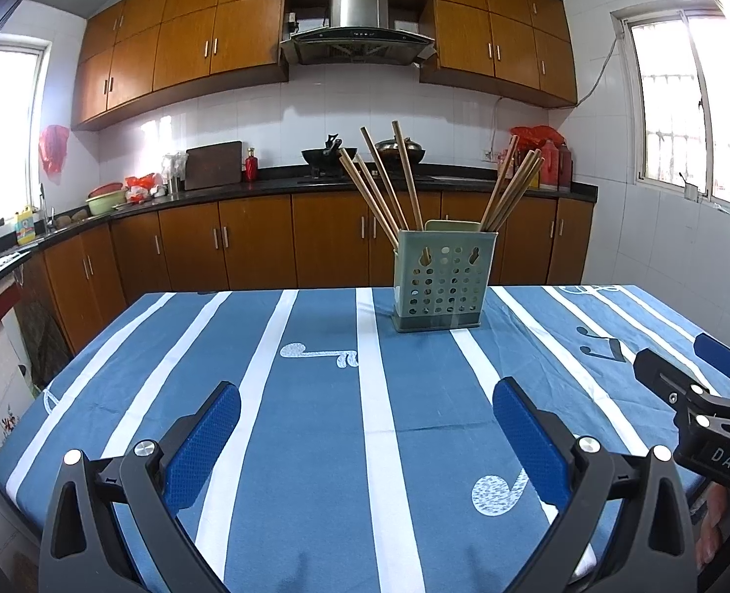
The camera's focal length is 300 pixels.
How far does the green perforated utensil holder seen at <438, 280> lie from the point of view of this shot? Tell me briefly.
39 cm, roughly.
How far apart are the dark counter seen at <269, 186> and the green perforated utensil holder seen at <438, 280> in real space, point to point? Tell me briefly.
approx 130 cm
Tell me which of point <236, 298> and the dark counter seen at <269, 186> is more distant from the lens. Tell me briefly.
The dark counter seen at <269, 186> is deeper.
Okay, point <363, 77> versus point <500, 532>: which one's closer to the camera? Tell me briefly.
Point <500, 532> is nearer.
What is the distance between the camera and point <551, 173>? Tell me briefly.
Point <551, 173> sits about 166 cm away.
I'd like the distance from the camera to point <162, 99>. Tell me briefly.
Point <162, 99> sits about 136 cm away.
